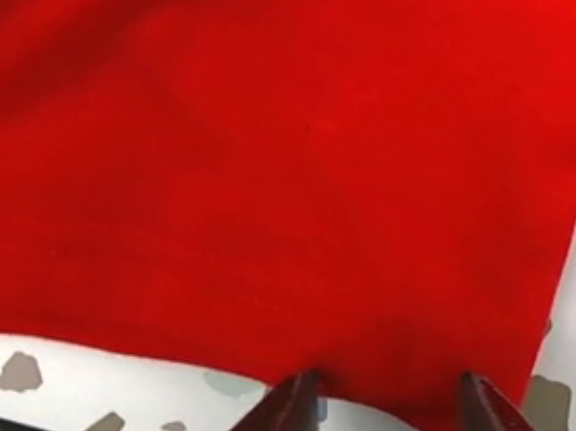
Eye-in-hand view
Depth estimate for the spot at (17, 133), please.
The camera is 15.8 cm from the spot at (17, 133).

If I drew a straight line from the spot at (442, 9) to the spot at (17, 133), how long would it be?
8.0 cm or so.

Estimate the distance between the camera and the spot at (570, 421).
Depth: 15.8 cm.

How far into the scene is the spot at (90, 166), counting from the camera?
15.8 cm from the camera.

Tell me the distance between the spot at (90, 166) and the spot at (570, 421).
10.6 cm

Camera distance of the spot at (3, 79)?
The depth is 15.4 cm.

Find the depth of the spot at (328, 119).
About 14.7 cm.

